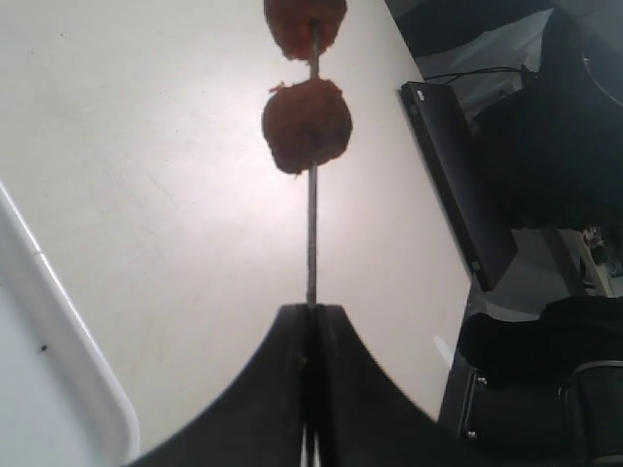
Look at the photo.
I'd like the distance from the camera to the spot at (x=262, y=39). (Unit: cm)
46.0
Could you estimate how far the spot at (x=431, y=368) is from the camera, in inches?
20.0
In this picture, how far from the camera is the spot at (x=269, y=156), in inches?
16.1
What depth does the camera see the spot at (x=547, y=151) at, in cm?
74.5
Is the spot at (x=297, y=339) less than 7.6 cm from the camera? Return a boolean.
False
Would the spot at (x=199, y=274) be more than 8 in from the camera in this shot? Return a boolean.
True
